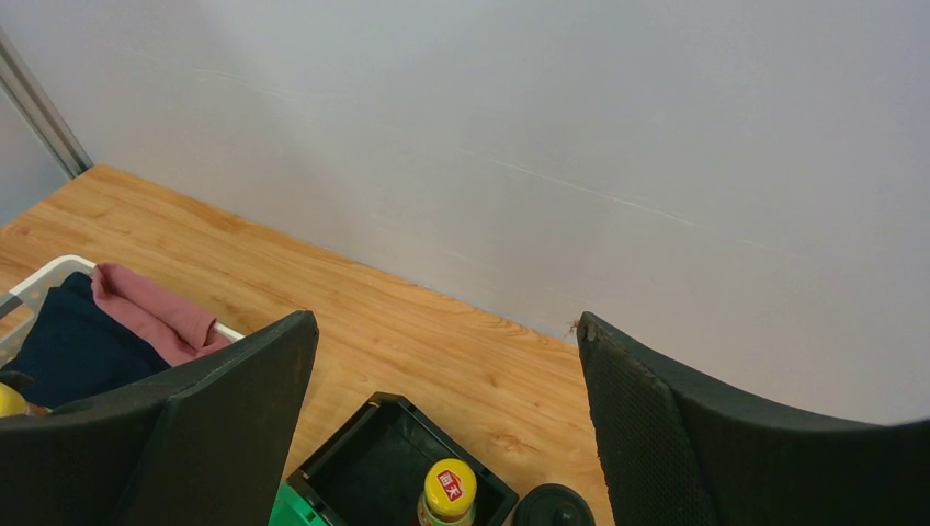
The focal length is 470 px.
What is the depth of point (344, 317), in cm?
59.7
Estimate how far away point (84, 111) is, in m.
0.657
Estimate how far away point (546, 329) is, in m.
0.596
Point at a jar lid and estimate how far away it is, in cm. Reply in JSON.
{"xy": [450, 487], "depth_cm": 29.8}
